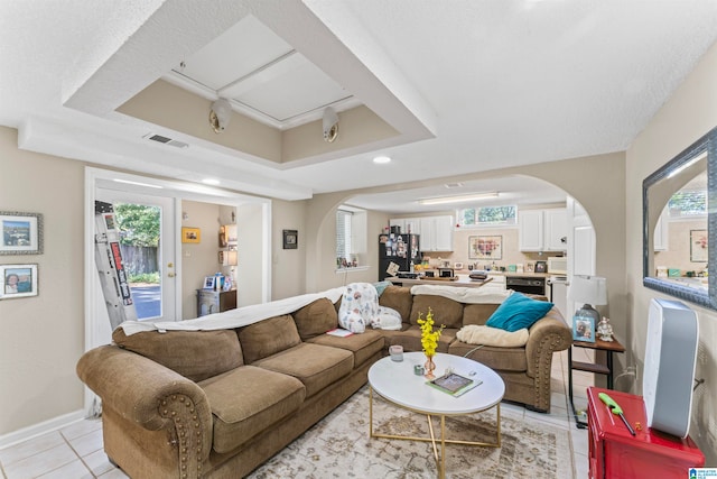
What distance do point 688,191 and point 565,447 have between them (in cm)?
179

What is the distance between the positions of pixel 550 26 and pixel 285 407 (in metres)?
2.42

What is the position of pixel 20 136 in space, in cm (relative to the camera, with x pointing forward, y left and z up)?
(221, 242, 74)

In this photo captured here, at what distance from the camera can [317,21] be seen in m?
1.03

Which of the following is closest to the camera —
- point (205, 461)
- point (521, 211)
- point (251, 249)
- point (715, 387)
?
point (715, 387)

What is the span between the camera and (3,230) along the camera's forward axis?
221 cm

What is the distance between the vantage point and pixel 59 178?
2488mm

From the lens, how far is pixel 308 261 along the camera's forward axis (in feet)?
16.0

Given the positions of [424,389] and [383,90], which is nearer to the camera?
[383,90]

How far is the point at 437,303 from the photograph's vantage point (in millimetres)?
3762

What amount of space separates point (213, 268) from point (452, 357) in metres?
4.34

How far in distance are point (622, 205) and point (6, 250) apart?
195 inches

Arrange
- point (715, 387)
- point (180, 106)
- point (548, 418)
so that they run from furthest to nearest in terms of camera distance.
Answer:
point (548, 418), point (180, 106), point (715, 387)

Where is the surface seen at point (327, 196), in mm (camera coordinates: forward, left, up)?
(4738, 473, 654)

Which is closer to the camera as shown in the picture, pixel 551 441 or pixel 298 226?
pixel 551 441

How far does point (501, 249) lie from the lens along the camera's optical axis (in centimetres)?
645

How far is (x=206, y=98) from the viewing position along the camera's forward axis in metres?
2.05

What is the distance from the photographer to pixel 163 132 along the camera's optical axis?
2.03 m

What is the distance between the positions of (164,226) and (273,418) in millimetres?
3495

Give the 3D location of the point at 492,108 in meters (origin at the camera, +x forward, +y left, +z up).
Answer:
(1.97, -0.86, 0.84)

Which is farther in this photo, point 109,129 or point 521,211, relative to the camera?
point 521,211

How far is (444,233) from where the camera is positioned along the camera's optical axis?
22.6ft

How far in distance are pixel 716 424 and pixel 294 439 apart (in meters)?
2.26
